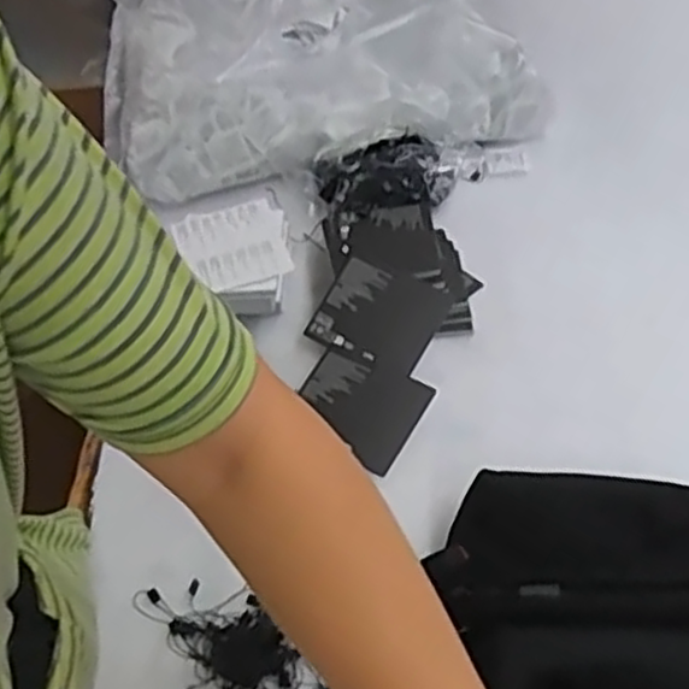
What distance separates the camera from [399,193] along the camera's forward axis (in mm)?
799

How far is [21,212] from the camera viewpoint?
10.63 inches

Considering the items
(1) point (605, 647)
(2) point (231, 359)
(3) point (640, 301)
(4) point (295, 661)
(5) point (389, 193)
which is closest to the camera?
(2) point (231, 359)

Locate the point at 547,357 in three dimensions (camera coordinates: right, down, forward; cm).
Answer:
(16.6, 1.0, 70.2)

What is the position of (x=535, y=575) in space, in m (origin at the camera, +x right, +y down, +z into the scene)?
(0.111, 0.135, 0.498)

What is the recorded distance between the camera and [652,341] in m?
0.695

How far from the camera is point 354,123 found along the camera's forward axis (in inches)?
33.68

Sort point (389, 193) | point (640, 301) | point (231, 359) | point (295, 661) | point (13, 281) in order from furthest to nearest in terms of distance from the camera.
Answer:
point (389, 193), point (640, 301), point (295, 661), point (231, 359), point (13, 281)

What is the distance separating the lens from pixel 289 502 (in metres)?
0.351

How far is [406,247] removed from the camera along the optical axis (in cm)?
75.9

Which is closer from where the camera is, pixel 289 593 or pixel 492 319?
pixel 289 593

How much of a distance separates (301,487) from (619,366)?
0.408m

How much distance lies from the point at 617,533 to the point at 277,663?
230mm

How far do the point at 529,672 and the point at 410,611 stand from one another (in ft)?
0.484

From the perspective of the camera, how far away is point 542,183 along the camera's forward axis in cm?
86.7

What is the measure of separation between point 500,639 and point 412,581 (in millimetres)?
143

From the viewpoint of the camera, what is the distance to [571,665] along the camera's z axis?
46.4cm

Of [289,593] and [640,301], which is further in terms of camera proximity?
[640,301]

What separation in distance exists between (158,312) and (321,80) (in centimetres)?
61.1

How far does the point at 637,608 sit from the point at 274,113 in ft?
1.894

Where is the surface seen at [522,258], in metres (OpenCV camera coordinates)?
(0.161, -0.078, 0.778)

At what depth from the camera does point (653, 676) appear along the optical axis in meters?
0.460

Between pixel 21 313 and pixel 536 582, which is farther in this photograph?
pixel 536 582
